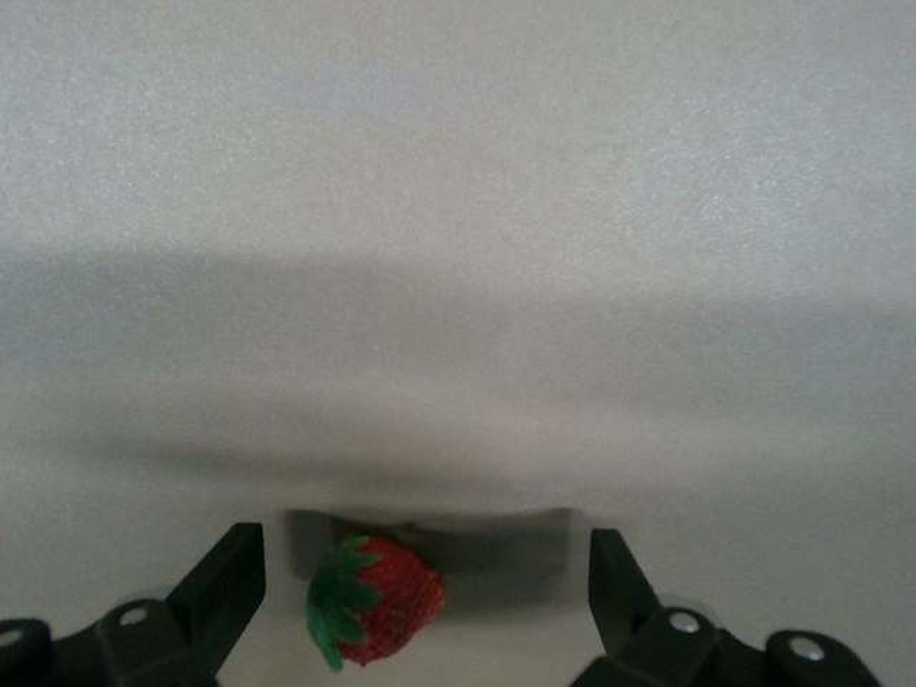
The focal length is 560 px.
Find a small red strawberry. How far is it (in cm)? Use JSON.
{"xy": [374, 593], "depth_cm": 13.7}
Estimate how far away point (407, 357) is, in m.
0.14
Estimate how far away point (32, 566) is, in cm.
15.4
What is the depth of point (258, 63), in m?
0.13
